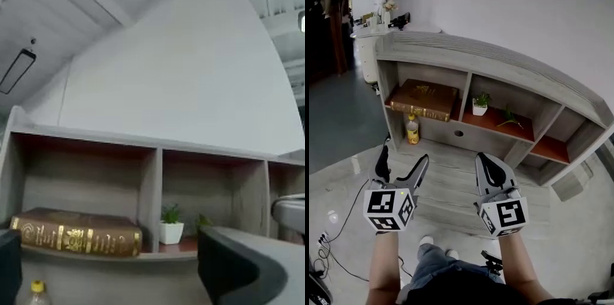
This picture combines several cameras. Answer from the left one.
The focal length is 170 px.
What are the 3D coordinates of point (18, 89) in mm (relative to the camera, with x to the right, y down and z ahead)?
(-2316, -1153, 2370)

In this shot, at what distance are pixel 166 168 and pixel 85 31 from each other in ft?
6.378

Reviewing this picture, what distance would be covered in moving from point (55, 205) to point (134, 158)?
235mm

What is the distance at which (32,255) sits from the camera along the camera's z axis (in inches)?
12.47

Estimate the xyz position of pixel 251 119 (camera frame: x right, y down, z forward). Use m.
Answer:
(0.454, -0.146, 0.773)

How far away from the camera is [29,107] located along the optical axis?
2.421m

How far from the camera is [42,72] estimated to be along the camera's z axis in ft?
6.860

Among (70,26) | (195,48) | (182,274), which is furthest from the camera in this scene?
(70,26)

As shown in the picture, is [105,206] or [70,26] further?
[70,26]

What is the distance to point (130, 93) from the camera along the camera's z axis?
1.202 metres

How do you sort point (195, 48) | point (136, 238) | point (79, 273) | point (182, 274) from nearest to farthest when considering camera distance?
point (136, 238) → point (79, 273) → point (182, 274) → point (195, 48)

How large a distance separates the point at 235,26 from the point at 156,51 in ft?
1.811

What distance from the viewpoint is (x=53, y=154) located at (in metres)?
0.402

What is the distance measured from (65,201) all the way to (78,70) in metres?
1.799

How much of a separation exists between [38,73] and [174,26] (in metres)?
2.140

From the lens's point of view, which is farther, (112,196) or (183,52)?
(183,52)

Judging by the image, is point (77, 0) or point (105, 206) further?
point (77, 0)

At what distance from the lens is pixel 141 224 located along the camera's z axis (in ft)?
1.277

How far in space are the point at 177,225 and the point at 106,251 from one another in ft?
0.603

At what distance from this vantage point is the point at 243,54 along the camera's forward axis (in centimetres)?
84.7

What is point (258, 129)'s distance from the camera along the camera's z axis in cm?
74.9

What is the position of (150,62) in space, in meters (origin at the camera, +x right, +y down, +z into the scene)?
(0.005, -0.642, 1.175)

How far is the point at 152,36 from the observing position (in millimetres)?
1232
